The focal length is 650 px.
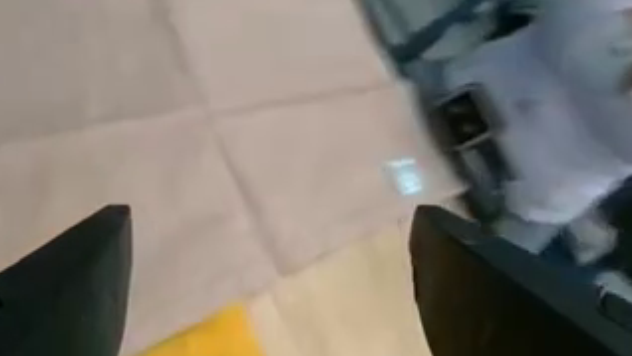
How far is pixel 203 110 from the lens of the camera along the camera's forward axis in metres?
0.396

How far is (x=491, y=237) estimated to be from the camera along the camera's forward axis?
0.097 m

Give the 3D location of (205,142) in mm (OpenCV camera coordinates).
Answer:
(-68, -22, 386)

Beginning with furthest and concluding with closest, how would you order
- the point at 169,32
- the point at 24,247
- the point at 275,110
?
the point at 275,110, the point at 169,32, the point at 24,247

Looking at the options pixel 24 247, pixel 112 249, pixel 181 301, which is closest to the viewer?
pixel 112 249

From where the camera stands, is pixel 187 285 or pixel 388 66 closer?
pixel 187 285

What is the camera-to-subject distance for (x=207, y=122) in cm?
39.4

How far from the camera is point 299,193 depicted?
42.3cm

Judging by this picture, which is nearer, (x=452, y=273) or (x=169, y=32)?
(x=452, y=273)

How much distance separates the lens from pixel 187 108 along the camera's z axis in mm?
386

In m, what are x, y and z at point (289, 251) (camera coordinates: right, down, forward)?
(-0.018, 0.044, 0.395)

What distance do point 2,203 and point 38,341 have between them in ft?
0.816

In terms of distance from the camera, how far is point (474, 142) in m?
0.553

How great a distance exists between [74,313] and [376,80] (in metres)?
0.494

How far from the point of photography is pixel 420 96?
23.02 inches

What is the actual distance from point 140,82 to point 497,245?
31.2cm

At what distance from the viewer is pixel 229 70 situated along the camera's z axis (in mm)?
428

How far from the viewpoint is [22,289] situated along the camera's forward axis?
6.9 centimetres

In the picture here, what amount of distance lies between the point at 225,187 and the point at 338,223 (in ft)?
0.302

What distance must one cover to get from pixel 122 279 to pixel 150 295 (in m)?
0.234

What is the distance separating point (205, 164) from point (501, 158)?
0.279 m

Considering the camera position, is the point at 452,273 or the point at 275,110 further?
the point at 275,110

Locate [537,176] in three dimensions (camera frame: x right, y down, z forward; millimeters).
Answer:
(174, -3, 549)
